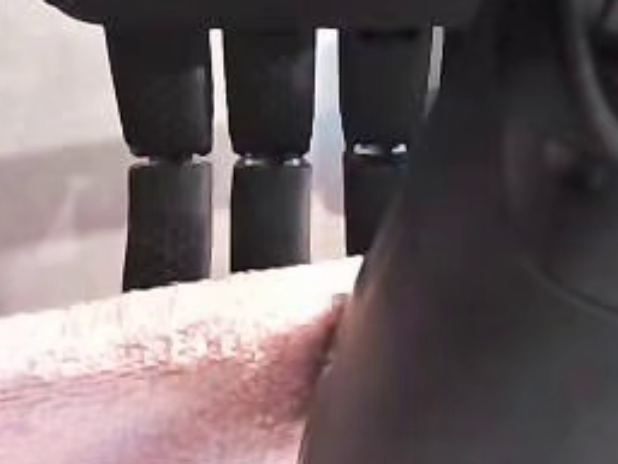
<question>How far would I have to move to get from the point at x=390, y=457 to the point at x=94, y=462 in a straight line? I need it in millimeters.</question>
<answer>76</answer>
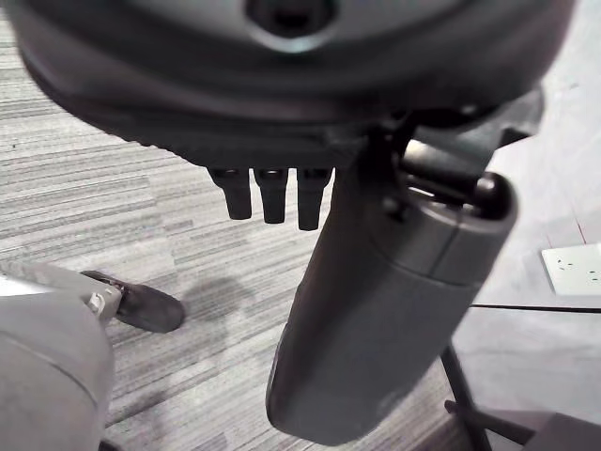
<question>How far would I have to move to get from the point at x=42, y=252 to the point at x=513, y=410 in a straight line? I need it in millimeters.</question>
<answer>998</answer>
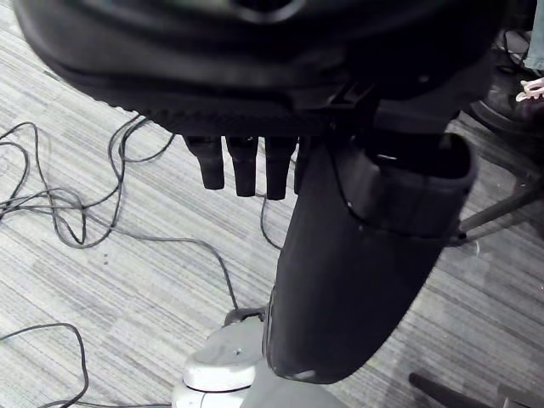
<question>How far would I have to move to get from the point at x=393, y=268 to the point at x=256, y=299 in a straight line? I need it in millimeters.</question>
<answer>515</answer>
